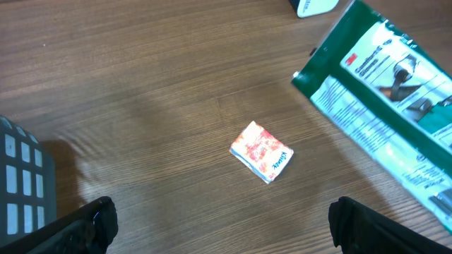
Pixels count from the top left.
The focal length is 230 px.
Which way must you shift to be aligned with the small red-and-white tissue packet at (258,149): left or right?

Right.

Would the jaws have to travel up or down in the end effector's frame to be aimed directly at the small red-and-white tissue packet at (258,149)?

Down.

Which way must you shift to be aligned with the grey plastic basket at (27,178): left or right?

Left.

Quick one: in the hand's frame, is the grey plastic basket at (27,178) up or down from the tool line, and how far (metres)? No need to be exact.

0.09 m down.

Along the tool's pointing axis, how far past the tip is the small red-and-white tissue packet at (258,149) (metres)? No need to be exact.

0.20 m.

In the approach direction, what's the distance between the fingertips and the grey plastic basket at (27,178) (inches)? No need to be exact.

5 in.

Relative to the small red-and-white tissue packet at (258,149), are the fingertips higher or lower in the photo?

Lower.

